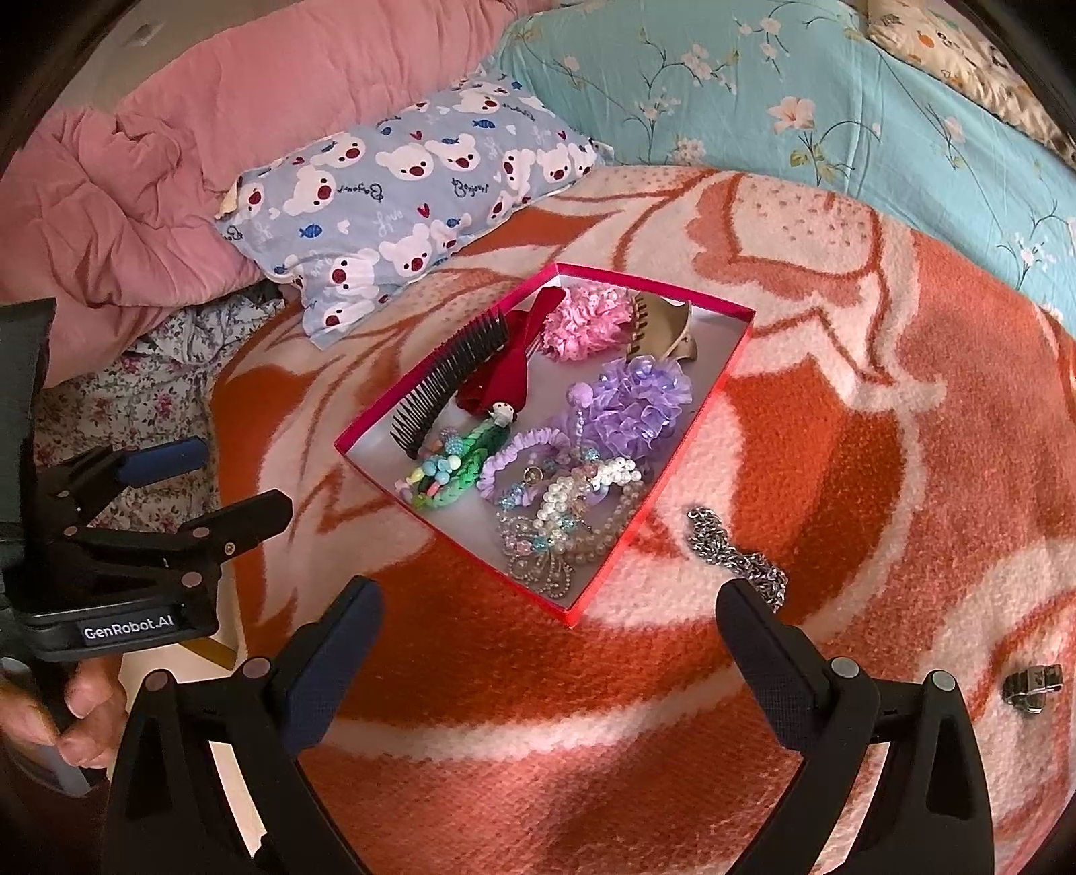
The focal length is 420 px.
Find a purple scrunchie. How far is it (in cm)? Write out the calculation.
Position in the image: (633, 405)
Edges: (594, 381), (673, 430)
Size in the image = √((673 - 594)² + (430 - 381)²) = 93 px
True size ≈ 5.8 cm
Distance = focal length × true size / size in the image = 420 × 5.8 / 93 = 26.2 cm
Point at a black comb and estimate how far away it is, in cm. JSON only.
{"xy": [479, 338], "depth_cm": 32.2}
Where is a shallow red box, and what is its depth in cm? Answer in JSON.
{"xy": [719, 323], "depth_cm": 32.7}
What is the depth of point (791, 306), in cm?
33.5
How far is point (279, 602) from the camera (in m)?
0.270
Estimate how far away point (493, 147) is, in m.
0.461
